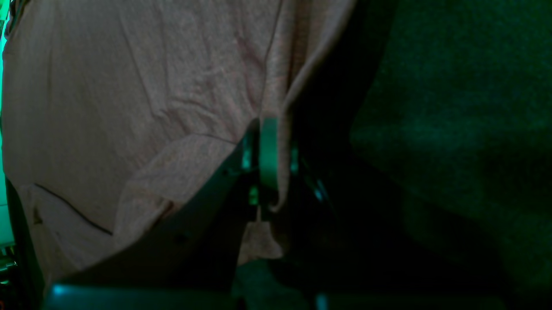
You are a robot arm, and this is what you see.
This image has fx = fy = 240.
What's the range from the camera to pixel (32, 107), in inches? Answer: 13.0 in.
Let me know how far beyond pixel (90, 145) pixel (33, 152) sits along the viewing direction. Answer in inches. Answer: Just about 4.2 in.
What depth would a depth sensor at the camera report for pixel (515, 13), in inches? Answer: Approximately 2.9 in.
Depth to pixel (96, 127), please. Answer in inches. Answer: 9.2 in from the camera.
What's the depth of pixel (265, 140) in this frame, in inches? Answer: 3.5 in from the camera.
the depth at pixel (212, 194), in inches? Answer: Pixel (212, 194) sits about 2.8 in away.
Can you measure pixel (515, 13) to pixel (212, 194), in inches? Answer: Somewhere around 4.3 in.
